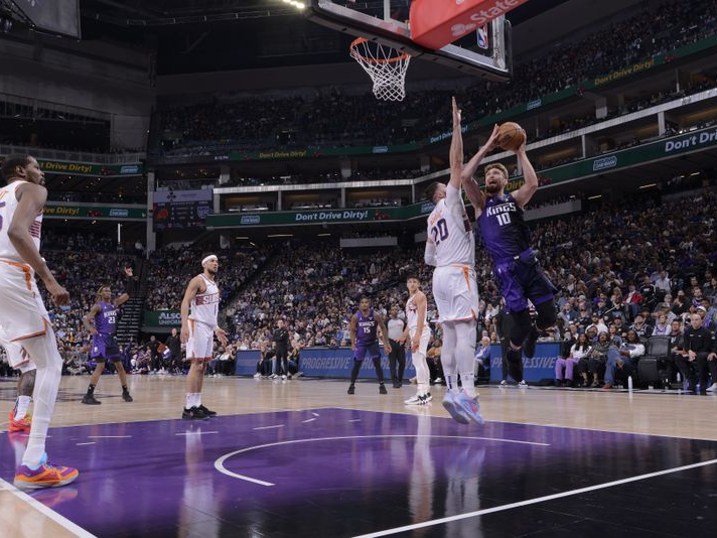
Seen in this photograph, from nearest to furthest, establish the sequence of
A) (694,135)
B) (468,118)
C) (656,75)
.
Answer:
1. (694,135)
2. (656,75)
3. (468,118)

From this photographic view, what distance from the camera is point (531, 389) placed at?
1457cm

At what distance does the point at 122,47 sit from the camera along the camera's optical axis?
1753 inches

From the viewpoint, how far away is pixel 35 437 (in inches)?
177

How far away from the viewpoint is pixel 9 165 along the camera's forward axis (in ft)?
15.7

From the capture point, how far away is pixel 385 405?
34.1 ft

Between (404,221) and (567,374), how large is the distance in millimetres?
24867

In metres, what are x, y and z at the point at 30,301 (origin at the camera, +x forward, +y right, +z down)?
(4.50, -2.30, 0.23)

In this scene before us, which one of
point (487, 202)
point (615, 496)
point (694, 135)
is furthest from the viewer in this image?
point (694, 135)

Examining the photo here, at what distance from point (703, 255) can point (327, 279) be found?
67.9 feet

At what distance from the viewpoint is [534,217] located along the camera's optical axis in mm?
34579

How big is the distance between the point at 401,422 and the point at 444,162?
3661cm

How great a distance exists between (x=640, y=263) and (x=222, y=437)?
18.0 meters

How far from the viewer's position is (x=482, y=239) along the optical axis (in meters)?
6.60

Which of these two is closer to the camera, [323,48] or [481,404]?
[481,404]

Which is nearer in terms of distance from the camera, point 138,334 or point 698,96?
point 698,96

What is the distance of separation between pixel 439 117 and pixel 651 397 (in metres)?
30.8

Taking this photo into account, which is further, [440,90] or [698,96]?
[440,90]

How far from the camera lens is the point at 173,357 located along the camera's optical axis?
2767 cm

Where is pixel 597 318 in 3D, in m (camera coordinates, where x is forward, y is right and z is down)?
(15.19, 5.67, 1.18)

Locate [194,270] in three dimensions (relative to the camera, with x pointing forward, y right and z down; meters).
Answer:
(40.20, -10.26, 0.09)

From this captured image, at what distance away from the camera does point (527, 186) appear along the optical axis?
6185 millimetres

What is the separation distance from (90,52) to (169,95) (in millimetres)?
6044
